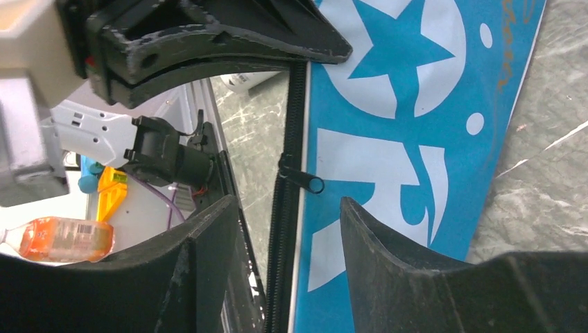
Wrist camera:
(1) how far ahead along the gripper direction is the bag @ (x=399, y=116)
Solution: 6.2 cm along the approach axis.
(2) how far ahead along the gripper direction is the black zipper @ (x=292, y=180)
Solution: 1.3 cm along the approach axis.
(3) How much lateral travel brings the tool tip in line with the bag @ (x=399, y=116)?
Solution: 6.7 cm right, approximately.
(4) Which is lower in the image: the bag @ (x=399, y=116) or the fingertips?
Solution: In the image, the fingertips appear lower than the bag @ (x=399, y=116).
